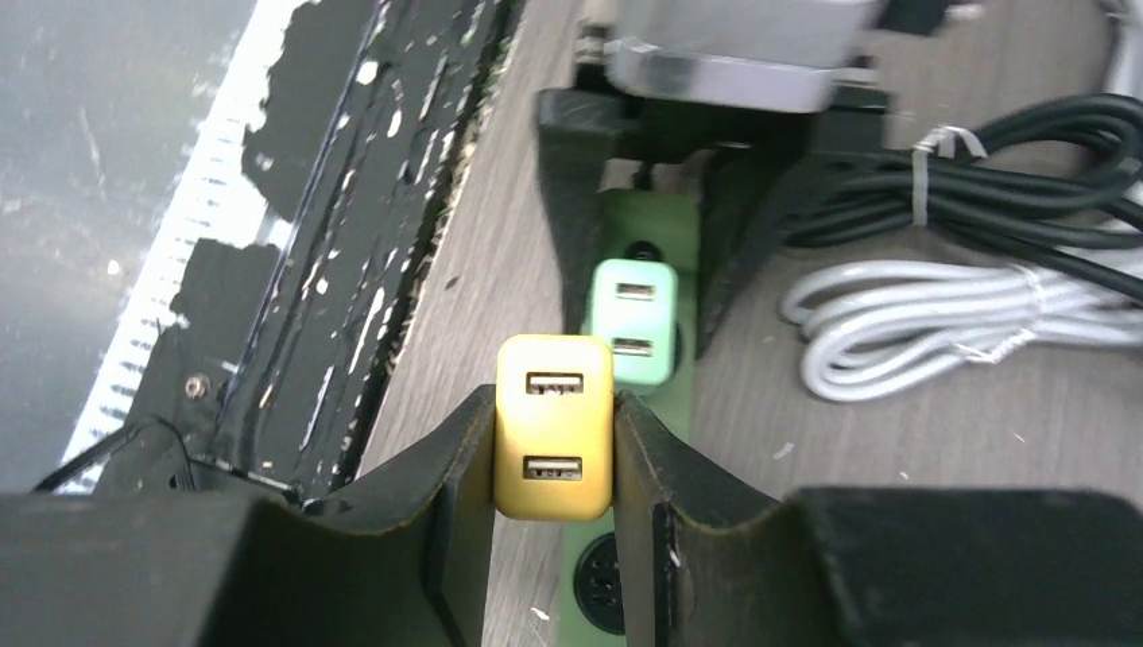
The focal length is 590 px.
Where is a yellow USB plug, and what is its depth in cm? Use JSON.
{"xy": [553, 423], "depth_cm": 12.4}
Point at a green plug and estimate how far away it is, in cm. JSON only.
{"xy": [635, 320], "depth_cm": 18.5}
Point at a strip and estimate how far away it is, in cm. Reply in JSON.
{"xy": [681, 391], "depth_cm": 23.3}
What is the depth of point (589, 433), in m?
0.123
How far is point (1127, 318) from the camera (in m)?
0.226
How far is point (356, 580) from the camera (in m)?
0.052
